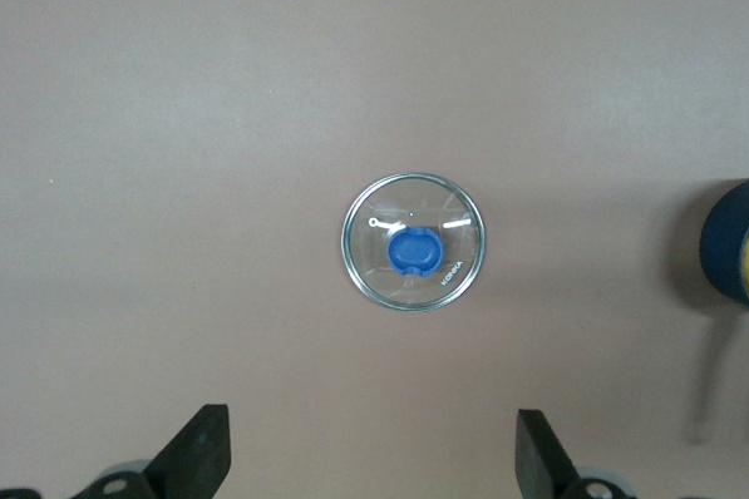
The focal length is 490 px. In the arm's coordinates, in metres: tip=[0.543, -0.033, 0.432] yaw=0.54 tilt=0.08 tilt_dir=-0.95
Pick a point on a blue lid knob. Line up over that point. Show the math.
Blue lid knob: pixel (415, 251)
Going straight down, the gripper lands at: (392, 254)
Error right in the picture ≈ 0.025 m
Error up in the picture ≈ 0.004 m
Picture right, in the arm's axes = (cos(yaw), sin(yaw)) = (cos(0.54), sin(0.54)) = (0.858, 0.514)
Picture up, in the arm's axes = (-sin(yaw), cos(yaw)) = (-0.514, 0.858)
Move = error right × picture right + error up × picture up = 0.025 × (0.858, 0.514) + 0.004 × (-0.514, 0.858) = (0.019, 0.016) m
Target = tip + move = (0.543, -0.033) + (0.019, 0.016) = (0.562, -0.017) m
Distance to move = √(0.019² + 0.016²) = 0.025 m
Already lined up (within 0.02 m)? 0.025 ≥ 0.02, so no
